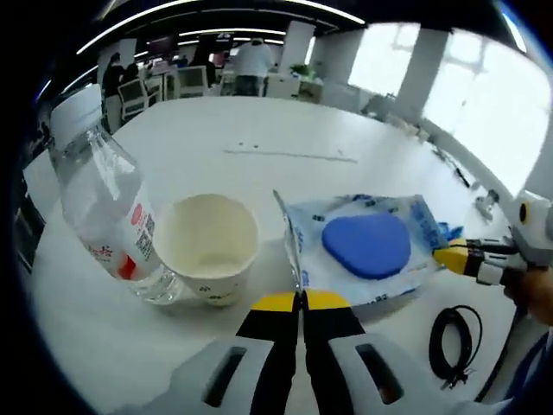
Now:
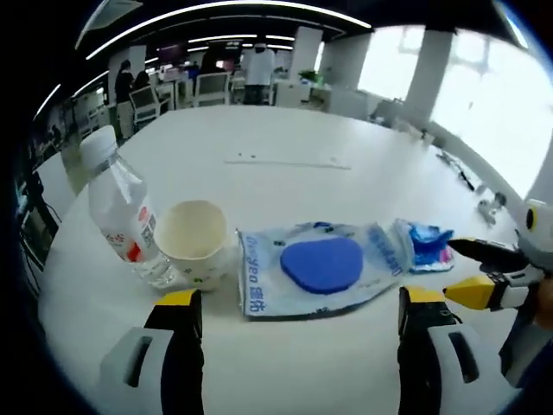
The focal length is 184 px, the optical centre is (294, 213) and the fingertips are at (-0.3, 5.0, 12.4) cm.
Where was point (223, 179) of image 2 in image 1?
[226, 170]
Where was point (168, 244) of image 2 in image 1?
[173, 252]
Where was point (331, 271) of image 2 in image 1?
[380, 251]
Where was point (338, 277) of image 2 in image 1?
[388, 258]
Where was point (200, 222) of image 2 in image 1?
[216, 222]
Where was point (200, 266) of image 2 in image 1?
[225, 282]
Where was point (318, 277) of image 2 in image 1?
[368, 258]
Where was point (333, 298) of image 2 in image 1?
[386, 284]
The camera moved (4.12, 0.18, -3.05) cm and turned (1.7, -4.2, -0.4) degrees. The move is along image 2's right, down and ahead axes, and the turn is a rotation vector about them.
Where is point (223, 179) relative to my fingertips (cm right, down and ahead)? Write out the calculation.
Same point in image 1: (226, 170)
Lens distortion: small
Corrected for the turn = (226, 170) rotated by (-1.7, 4.2, 0.4) degrees = (242, 176)
Parallax in x = 242 - 223 = 19 px
Pixels from centre = 242 - 294 = -52 px
Depth = (focal length · move right - pixels from centre · move ahead) / parallax = (184 · 4.12 - (-52) · (-3.05)) / 19 = (758.08 - 158.6) / 19 = 599.48 / 19 = 31.6 cm
Right of the camera ≈ -13.0 cm
Down from the camera ≈ -6.2 cm
From the fingertips = (right, down, depth) - fingertips = (-13.0, -6.2, 31.6) - (-0.3, 5.0, 12.4) = (-12.7, -11.2, 19.2) cm
Would closing now pinch that exact spot? no
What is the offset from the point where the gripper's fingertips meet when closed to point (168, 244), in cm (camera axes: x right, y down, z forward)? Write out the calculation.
Same point in image 1: (173, 252)
Lens distortion: too large to triangulate
Depth ≈ 13.5 cm
Right of the camera ≈ -11.3 cm
Down from the camera ≈ 2.8 cm
From the fingertips = (right, down, depth) - fingertips = (-11.3, 2.8, 13.5) - (-0.3, 5.0, 12.4) = (-11.0, -2.2, 1.1) cm
Would closing now pinch that exact spot? no
